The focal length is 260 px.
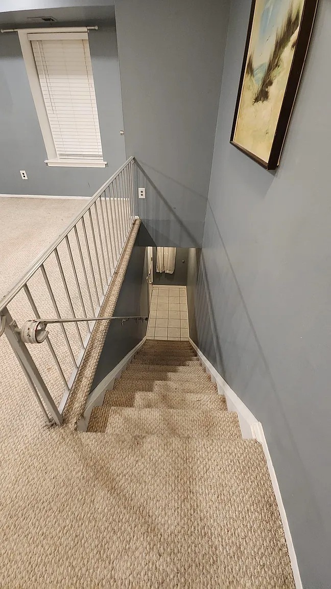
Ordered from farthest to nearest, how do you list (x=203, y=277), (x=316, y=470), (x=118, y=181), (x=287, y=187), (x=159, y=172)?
(x=203, y=277)
(x=159, y=172)
(x=118, y=181)
(x=287, y=187)
(x=316, y=470)

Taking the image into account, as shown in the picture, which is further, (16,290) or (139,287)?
(139,287)

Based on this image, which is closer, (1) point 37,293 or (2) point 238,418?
(2) point 238,418

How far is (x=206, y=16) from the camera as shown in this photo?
2.05 m

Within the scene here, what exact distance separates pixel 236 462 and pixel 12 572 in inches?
33.1

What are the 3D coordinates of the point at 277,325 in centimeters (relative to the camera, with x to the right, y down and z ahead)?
(44, 12, 101)

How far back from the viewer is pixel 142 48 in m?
2.20

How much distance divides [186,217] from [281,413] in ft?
8.44

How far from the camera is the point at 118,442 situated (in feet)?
3.84

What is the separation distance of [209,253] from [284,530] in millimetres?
2338

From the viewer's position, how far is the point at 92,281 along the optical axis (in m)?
2.24

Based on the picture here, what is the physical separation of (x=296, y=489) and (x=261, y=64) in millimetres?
1726

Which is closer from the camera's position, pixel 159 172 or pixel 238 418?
pixel 238 418

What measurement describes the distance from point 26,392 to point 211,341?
70.0 inches

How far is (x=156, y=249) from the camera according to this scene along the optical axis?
6352 millimetres

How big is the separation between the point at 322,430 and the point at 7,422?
1.29 metres

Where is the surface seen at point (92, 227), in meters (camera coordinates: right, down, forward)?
(-0.47, -0.43, 1.65)

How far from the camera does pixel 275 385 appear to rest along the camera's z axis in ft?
3.41

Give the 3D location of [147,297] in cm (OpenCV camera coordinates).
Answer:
(-37, 7, 522)

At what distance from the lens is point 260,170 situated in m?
1.25

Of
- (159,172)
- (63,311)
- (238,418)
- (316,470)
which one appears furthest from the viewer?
(159,172)

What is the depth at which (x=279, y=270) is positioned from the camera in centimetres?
100

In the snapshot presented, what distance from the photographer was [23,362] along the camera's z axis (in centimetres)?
93
